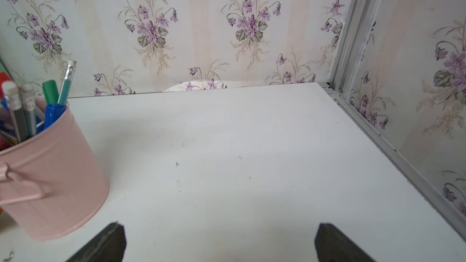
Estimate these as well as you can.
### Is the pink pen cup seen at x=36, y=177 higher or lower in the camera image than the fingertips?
higher

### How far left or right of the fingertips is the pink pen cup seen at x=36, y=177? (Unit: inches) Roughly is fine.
left: 6 in

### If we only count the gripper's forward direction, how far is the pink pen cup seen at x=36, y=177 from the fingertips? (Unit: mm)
72 mm

